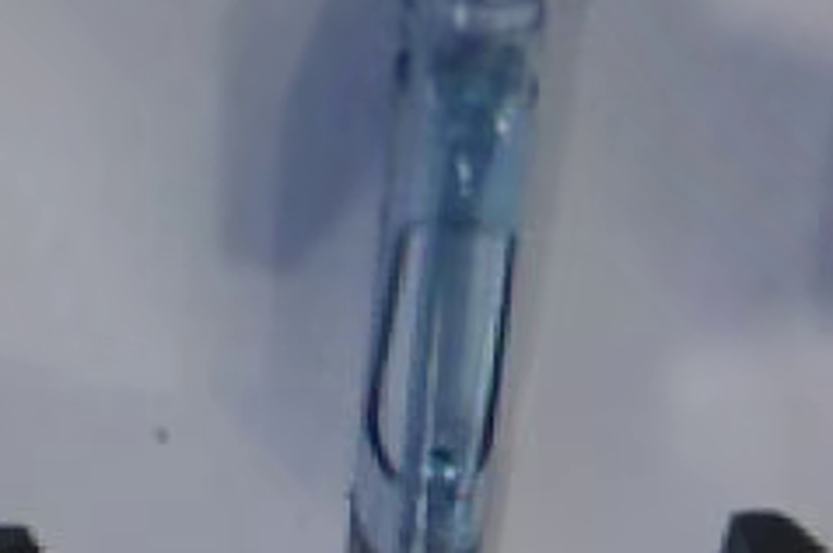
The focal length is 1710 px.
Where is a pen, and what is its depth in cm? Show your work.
Location: (467, 68)
Edges: (354, 459), (490, 473)
Size in pixels = sqrt((490 - 354)^2 + (473 - 459)^2) = 137 px
Real size: about 1.1 cm
Depth = focal length * real size / size in pixels = 1710 * 1.1 / 137 = 13.7 cm
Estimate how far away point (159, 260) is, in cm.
14.6
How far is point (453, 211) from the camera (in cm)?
13.5
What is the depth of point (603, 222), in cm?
14.1
